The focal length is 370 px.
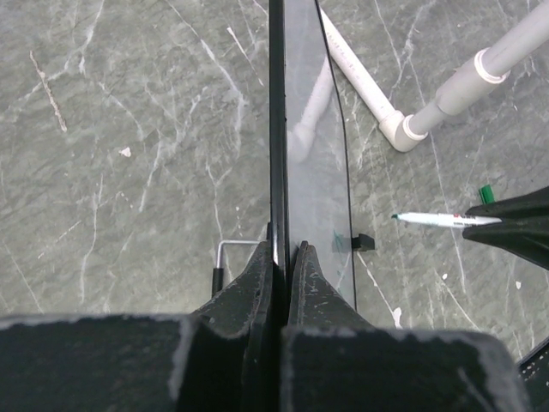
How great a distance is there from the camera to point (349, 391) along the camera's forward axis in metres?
0.031

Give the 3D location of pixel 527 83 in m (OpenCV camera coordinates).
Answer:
(0.393, -0.190, 0.539)

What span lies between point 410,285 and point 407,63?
12.19 inches

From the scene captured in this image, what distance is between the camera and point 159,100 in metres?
0.443

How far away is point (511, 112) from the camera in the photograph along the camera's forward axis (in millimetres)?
519

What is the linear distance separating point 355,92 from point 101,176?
32.4cm

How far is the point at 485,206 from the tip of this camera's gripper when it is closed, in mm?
174

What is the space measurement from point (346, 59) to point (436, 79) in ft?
0.483

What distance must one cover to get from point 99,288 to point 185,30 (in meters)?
0.321

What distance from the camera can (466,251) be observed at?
0.450m

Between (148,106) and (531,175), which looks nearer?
(148,106)

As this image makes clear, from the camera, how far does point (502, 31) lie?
558 millimetres

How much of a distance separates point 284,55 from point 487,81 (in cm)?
24.3

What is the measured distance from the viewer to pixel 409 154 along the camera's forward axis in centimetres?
47.4

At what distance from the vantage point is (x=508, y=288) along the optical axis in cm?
44.4

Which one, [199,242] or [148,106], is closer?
[199,242]

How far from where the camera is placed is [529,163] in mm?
500

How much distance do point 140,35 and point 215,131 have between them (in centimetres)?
15.2

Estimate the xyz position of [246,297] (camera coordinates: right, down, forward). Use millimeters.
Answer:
(-7, 22, 90)

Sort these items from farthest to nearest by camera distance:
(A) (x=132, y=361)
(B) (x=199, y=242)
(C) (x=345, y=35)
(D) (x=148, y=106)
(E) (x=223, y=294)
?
1. (C) (x=345, y=35)
2. (D) (x=148, y=106)
3. (B) (x=199, y=242)
4. (E) (x=223, y=294)
5. (A) (x=132, y=361)

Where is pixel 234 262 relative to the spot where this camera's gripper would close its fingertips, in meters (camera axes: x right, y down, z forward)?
(-0.049, 0.043, 0.259)

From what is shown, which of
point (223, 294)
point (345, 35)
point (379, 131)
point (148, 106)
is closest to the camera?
point (223, 294)

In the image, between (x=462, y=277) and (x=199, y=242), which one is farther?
(x=462, y=277)

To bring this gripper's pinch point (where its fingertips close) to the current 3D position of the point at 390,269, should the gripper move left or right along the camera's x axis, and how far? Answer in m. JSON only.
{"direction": "right", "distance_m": 0.132}

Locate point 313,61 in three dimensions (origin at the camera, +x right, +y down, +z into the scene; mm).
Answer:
(22, -81, 206)

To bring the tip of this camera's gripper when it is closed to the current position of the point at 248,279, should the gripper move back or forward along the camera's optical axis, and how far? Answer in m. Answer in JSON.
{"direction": "back", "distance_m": 0.046}

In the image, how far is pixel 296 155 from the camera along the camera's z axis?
0.501 ft
